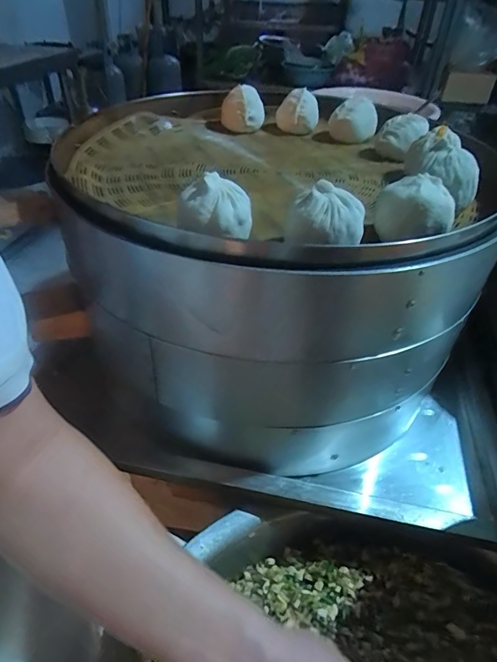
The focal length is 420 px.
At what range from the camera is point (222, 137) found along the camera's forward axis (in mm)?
592

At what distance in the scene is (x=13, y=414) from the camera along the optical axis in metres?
0.282

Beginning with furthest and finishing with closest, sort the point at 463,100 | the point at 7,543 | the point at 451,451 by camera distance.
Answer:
1. the point at 463,100
2. the point at 451,451
3. the point at 7,543

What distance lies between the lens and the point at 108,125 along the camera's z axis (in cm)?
55.4

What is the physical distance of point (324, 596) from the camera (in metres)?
0.429

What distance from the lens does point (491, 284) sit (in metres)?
0.548

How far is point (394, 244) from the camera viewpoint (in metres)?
0.303

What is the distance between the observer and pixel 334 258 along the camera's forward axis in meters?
0.296

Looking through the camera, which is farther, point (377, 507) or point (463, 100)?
point (463, 100)

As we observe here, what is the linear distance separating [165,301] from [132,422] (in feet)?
0.803

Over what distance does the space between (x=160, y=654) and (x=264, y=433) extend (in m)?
0.195

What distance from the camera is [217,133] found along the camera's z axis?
60.2cm

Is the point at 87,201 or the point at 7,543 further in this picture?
the point at 87,201

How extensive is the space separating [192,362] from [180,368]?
1.5 centimetres

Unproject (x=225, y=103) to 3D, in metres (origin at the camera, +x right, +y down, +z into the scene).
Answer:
(-0.033, -0.337, 0.615)

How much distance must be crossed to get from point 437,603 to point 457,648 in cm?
4.8

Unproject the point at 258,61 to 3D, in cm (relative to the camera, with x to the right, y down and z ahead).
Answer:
(5.6, -152.5, 235.1)

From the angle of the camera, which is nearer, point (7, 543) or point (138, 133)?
point (7, 543)

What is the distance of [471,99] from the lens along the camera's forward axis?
2238mm

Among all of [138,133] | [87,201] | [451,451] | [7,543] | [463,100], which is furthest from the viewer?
[463,100]

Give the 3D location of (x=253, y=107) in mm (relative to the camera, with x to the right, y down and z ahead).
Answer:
(8, -318, 590)

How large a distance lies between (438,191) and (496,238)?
0.064 m

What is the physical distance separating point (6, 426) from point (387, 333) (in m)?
0.293
